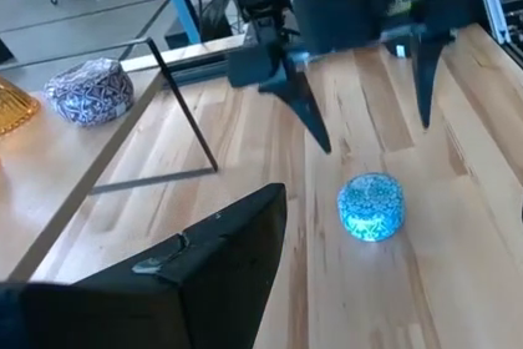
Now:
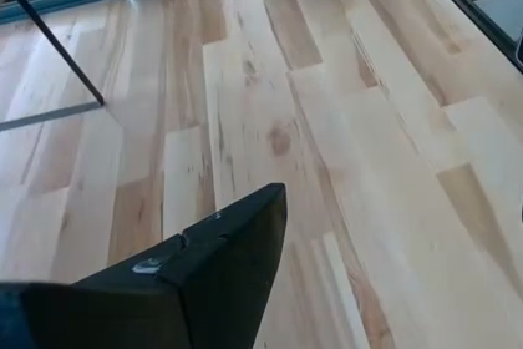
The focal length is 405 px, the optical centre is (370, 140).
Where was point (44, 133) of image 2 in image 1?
[167, 193]
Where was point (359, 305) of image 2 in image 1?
out of view
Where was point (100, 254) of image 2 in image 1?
hidden
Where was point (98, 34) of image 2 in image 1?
[219, 107]
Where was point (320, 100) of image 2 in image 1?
[410, 184]
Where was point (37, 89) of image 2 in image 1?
[167, 152]
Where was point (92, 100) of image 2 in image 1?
[209, 166]
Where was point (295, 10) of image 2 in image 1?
[390, 94]
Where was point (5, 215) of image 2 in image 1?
hidden
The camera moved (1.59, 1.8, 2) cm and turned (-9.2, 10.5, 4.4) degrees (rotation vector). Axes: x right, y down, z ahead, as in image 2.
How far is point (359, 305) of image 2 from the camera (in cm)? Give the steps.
Same point in image 1: out of view, so can't triangulate
Depth ≈ 27.8 cm
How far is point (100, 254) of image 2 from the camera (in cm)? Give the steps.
Same point in image 1: hidden, so can't triangulate
Depth ≈ 32.2 cm
